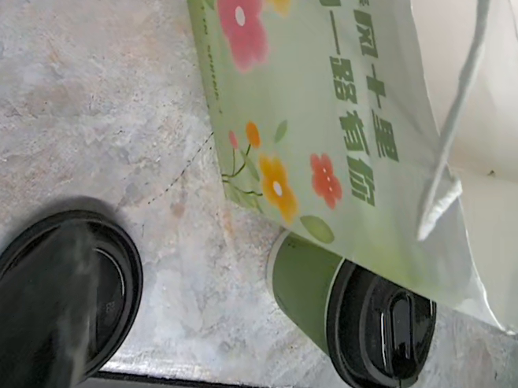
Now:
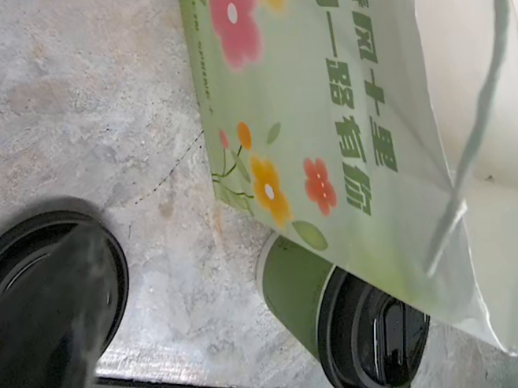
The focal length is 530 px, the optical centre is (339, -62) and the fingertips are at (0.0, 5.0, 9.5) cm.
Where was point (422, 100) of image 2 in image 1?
[419, 91]
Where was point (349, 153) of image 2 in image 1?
[353, 147]
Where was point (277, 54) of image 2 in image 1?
[283, 54]
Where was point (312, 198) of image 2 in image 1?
[319, 193]
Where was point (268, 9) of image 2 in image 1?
[274, 11]
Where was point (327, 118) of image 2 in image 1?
[331, 114]
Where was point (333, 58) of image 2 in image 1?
[336, 55]
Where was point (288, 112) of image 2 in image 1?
[294, 109]
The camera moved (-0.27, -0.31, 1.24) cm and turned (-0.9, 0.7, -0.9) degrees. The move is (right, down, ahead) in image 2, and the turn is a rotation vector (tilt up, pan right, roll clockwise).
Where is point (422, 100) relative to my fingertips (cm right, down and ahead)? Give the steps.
Same point in image 1: (419, 91)
Lens distortion: small
With the camera's turn undone = (419, 91) rotated by (0.9, -0.7, 0.9) degrees = (410, 83)
Disparity in y = 83 - 100 = -17 px
Pixels from centre = 83 - (-62) = 145 px
Depth = (focal length · move down - pixels from centre · move ahead) / disparity = (530 · (-0.31) - 145 · 1.24) / (-17) = (-164.3 - 179.8) / (-17) = -344.1 / (-17) = 20.2 cm
Right of the camera ≈ 3.2 cm
Down from the camera ≈ 5.7 cm
From the fingertips = (right, down, depth) - fingertips = (3.2, 5.7, 20.2) - (0.0, 5.0, 9.5) = (3.2, 0.7, 10.7) cm
Between the fingers? no
